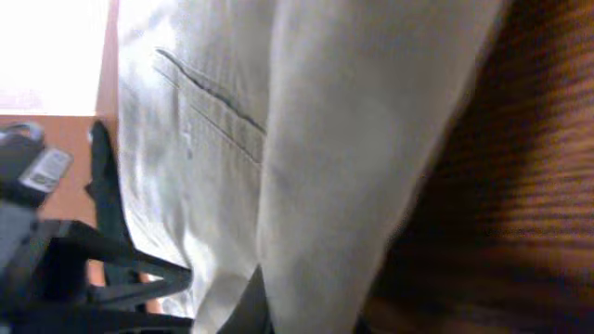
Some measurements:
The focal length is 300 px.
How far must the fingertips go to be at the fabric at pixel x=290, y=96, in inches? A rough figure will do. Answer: roughly 2 inches
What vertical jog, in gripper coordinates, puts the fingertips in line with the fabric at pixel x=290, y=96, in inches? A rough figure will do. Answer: 2 inches up
